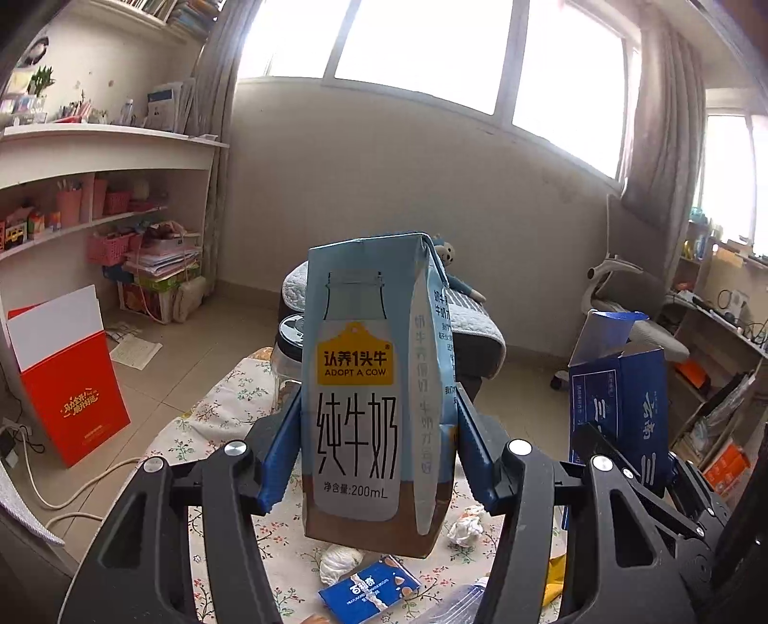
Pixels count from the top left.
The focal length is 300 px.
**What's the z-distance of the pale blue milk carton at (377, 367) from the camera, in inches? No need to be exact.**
Approximately 4 in

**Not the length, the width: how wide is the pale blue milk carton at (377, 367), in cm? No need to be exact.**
Approximately 5 cm

